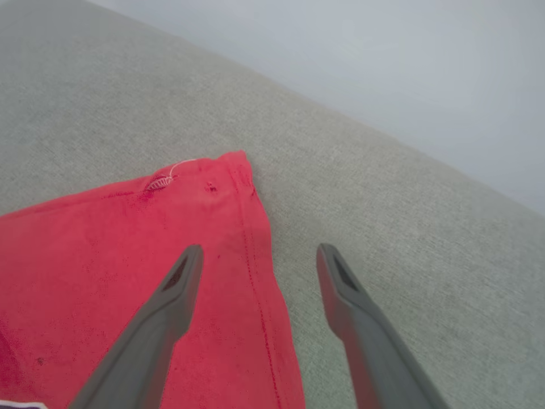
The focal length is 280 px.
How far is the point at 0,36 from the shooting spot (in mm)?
302

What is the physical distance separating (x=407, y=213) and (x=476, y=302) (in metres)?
0.075

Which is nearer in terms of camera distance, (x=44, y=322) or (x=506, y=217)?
(x=44, y=322)

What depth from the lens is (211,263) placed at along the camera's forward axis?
0.191 meters

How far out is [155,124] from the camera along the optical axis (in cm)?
24.9

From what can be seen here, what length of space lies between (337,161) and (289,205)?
0.063 meters

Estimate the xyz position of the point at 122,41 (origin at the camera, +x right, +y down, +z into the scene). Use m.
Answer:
(-0.170, -0.185, 0.302)

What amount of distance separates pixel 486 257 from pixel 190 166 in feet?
0.780

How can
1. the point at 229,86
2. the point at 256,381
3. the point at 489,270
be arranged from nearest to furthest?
the point at 256,381 → the point at 489,270 → the point at 229,86

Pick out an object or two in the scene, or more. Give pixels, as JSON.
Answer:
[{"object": "pale wall", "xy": [401, 68]}]

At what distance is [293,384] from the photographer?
0.164m

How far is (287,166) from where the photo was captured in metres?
0.239

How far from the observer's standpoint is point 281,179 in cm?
23.3

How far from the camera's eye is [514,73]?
256 mm

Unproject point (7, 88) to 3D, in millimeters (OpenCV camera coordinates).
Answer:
(-271, -119, 260)

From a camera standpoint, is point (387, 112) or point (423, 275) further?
point (387, 112)

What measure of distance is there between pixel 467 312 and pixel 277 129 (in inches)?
7.88

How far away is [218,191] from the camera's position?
215 mm
